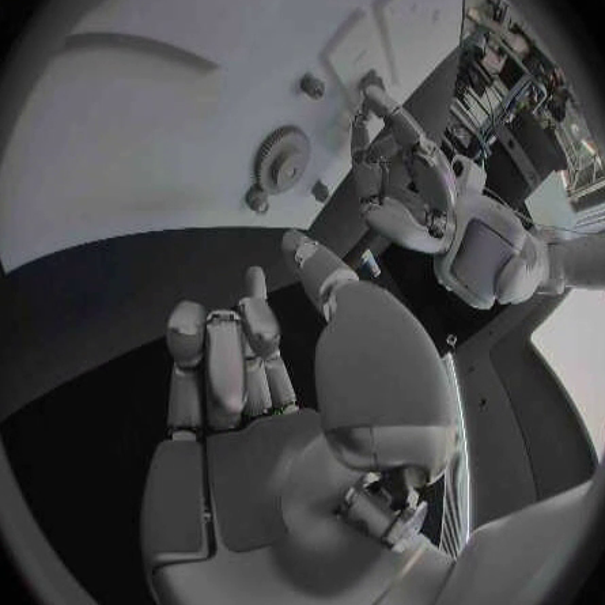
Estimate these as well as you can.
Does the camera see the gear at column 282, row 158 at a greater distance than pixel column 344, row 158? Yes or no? no
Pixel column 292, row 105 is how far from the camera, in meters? 0.120 meters
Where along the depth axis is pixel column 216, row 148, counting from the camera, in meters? 0.110 meters
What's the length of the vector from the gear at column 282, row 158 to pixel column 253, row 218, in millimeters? 79 millimeters
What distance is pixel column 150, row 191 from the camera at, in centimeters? 9.3 centimeters
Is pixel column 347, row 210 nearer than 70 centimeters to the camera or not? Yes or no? yes
